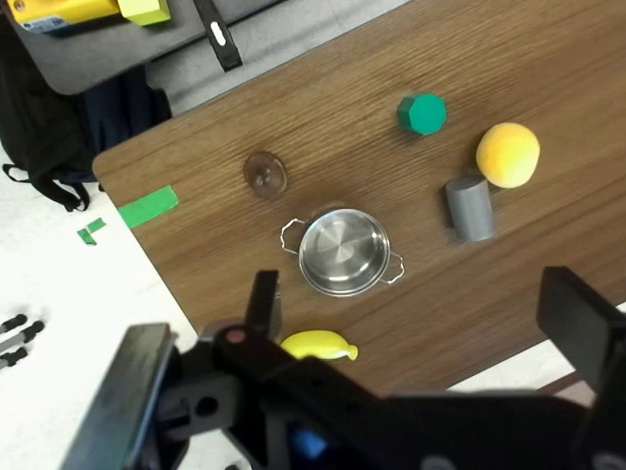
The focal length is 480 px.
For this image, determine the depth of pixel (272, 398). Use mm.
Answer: About 92 mm
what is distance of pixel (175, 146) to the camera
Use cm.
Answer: About 48.6 cm
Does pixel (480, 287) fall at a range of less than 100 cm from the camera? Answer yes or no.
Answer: Yes
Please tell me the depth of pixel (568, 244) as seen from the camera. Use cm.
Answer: About 57.5 cm
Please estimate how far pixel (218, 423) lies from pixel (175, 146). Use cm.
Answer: About 40.9 cm
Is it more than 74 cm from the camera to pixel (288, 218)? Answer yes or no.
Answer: No
